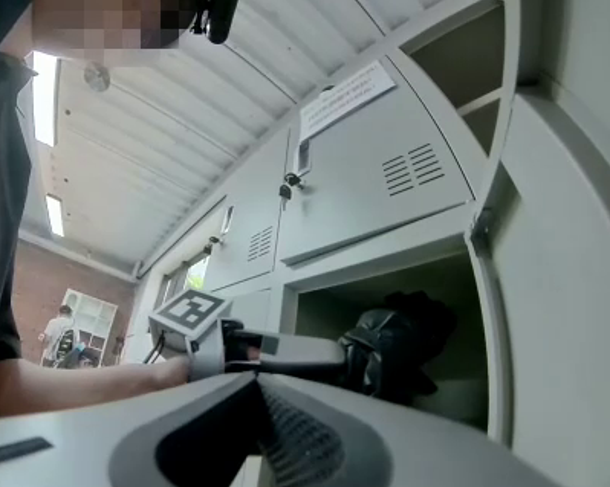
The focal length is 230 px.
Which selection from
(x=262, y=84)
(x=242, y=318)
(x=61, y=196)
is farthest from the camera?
(x=61, y=196)

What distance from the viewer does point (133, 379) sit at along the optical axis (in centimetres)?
14.2

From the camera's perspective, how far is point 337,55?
4.197 ft

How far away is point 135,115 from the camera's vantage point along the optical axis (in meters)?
1.48

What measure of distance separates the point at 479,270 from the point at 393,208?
11.7 centimetres

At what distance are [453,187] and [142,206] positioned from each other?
313.9cm

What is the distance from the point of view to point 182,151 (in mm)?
1868

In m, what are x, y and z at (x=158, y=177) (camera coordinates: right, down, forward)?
(-1.509, -0.722, 2.097)

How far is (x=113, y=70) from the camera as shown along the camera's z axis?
1.14 metres

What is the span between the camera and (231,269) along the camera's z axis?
48.2cm

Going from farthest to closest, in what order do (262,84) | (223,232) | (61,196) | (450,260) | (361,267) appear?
(61,196), (262,84), (223,232), (361,267), (450,260)

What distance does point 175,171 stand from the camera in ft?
6.73

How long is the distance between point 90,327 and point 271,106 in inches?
173.24

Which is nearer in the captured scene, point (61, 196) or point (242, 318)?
point (242, 318)

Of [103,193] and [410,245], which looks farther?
[103,193]

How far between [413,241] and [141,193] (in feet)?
9.53

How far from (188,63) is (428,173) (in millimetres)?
1757

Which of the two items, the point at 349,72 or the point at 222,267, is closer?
the point at 222,267

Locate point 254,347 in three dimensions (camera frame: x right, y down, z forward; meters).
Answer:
(-0.043, 0.091, 0.185)

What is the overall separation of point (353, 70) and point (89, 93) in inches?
78.56

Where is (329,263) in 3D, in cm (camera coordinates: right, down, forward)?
(3.2, 2.6, 30.3)

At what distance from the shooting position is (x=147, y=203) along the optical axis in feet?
7.97

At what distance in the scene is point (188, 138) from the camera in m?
1.75
